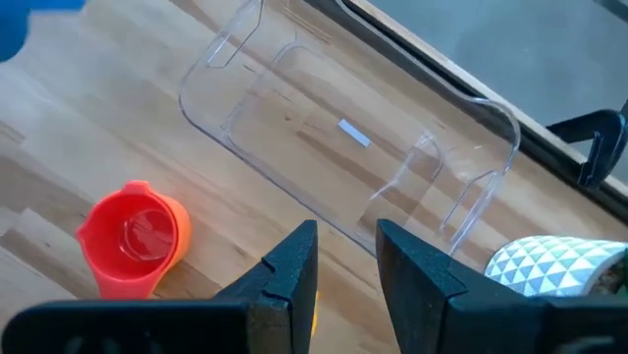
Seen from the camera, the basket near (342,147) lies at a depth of 14.3 inches.
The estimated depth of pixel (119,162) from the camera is 13.3 inches.
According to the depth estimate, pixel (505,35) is 51.9 inches from the camera.
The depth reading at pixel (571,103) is 51.8 inches.
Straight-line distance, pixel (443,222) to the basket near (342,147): 5.6 inches.
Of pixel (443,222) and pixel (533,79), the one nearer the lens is pixel (443,222).
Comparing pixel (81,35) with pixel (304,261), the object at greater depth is pixel (81,35).
